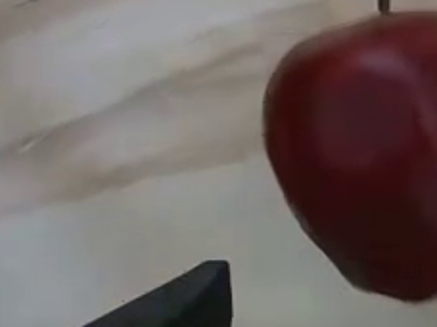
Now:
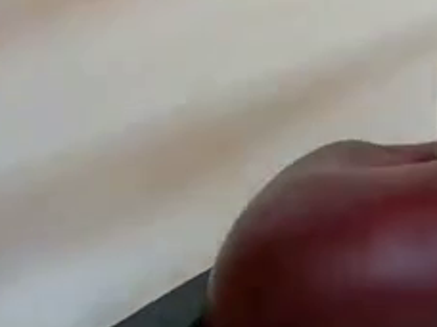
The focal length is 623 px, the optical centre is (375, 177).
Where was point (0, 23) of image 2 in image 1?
out of view
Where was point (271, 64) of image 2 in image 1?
out of view
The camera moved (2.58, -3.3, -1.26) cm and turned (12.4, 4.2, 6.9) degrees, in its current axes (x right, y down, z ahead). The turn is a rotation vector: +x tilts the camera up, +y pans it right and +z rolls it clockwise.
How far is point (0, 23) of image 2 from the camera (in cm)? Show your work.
In image 1: out of view, so can't triangulate
Depth by eye ~ 21.1 cm
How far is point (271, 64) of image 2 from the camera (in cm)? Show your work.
In image 1: out of view, so can't triangulate
Depth by eye ~ 21.1 cm
